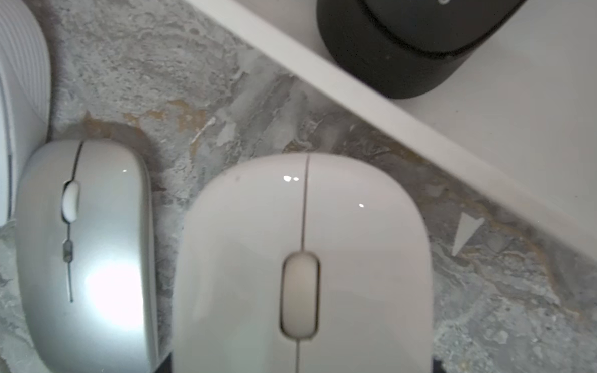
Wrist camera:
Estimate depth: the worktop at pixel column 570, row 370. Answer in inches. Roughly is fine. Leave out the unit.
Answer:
6
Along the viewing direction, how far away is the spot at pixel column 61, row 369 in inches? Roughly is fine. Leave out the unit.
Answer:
6
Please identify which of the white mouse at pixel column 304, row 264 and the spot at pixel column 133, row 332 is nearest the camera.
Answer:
white mouse at pixel column 304, row 264
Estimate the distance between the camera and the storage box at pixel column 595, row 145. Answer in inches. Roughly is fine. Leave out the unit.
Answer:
5
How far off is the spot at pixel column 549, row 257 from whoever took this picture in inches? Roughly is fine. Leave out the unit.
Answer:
6
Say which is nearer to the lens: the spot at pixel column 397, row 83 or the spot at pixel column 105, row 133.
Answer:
spot at pixel column 397, row 83
